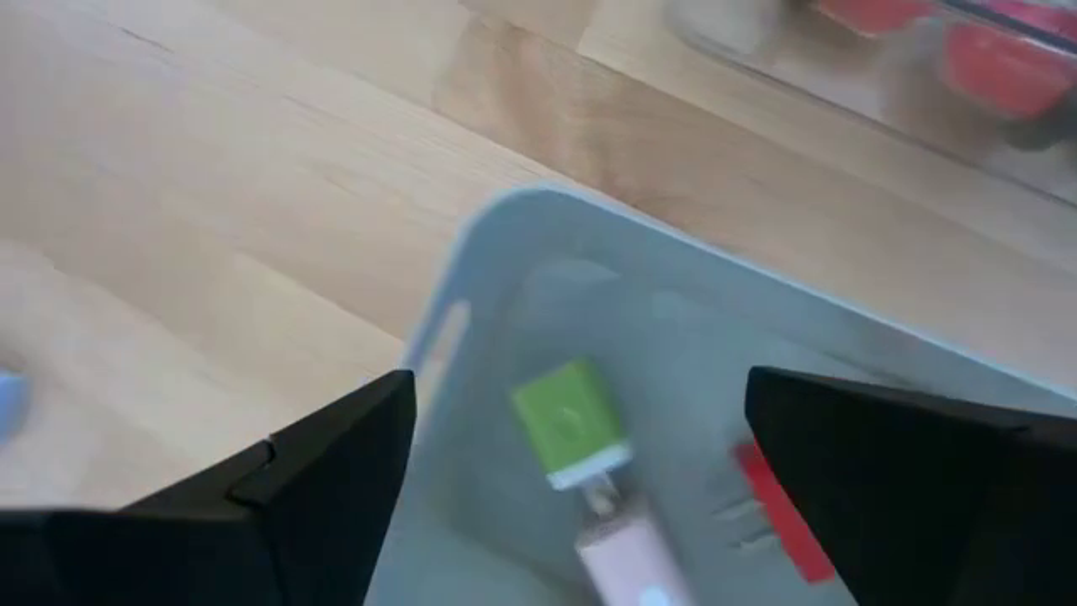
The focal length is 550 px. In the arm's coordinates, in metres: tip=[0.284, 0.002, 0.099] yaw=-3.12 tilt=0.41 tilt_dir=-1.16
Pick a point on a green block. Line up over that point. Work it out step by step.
Green block: pixel (571, 413)
Where the gripper would land: (609, 353)
Error right in the picture ≈ -0.012 m
Error up in the picture ≈ -0.018 m
Picture right, in the arm's axes = (cos(yaw), sin(yaw)) = (cos(-3.12), sin(-3.12)) = (-1.000, -0.022)
Picture up, in the arm's axes = (-sin(yaw), cos(yaw)) = (0.022, -1.000)
Move = error right × picture right + error up × picture up = -0.012 × (-1.000, -0.022) + (-0.018) × (0.022, -1.000) = (0.012, 0.018) m
New position = tip + move = (0.284, 0.002) + (0.012, 0.018) = (0.296, 0.020) m
Length of the move = √(0.012² + 0.018²) = 0.022 m
Already lined up (within 0.02 m)? 0.022 ≥ 0.02, so no
